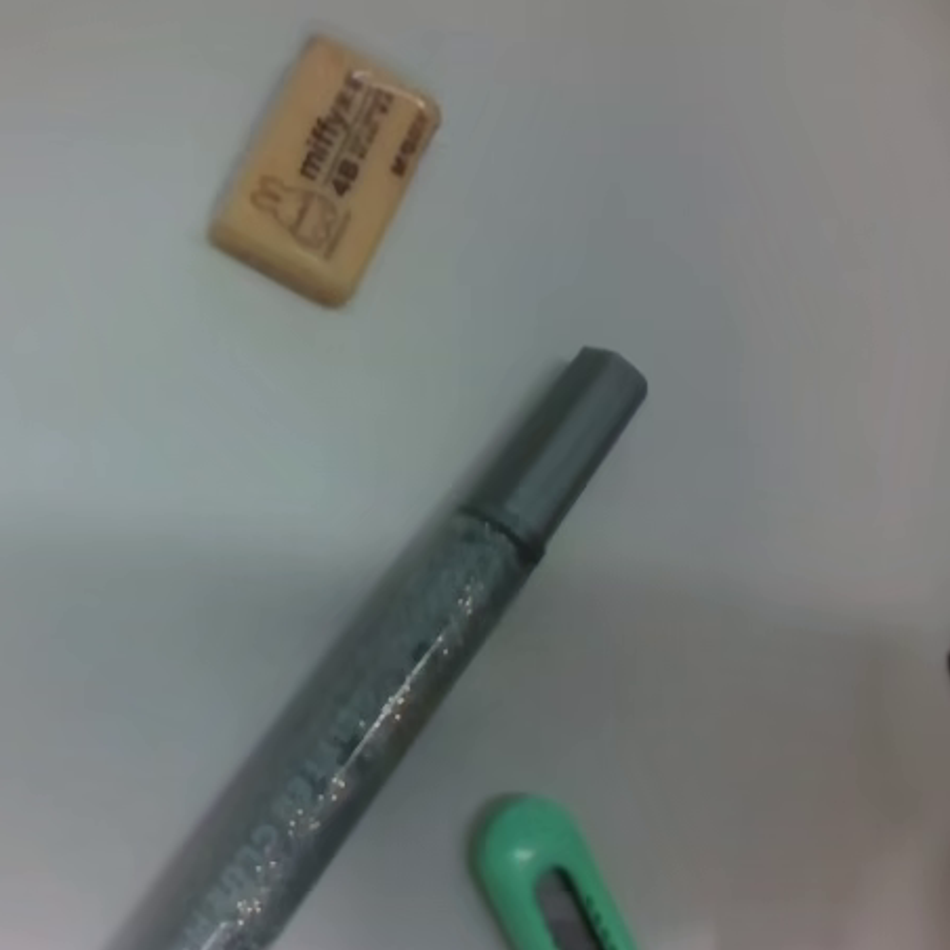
Operator: Planning a pinch grasp on the tan eraser: how wide is it, in cm?
Robot: 2.3
Operator: Measure longest side of the tan eraser. (Unit: cm)
Robot: 3.4
Operator: From the camera, how far is the grey glue stick, in cm?
Robot: 17.0
Operator: Depth estimate for the tan eraser, please. (Unit: cm)
Robot: 17.8
